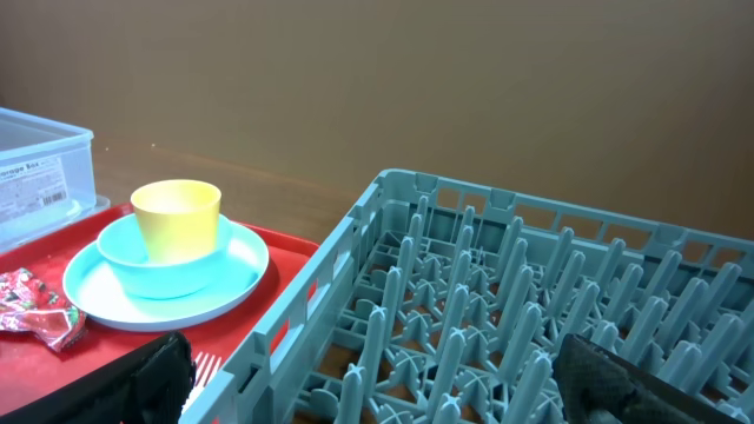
Operator: so is the cup left of the tool tip or what
Return a boolean.
Robot: True
Operator: What forward advance puts the fingertips level with the cup? (Unit: cm) Use a full sentence.
Robot: The along-axis distance from the fingertips to the cup works out to 22.8 cm.
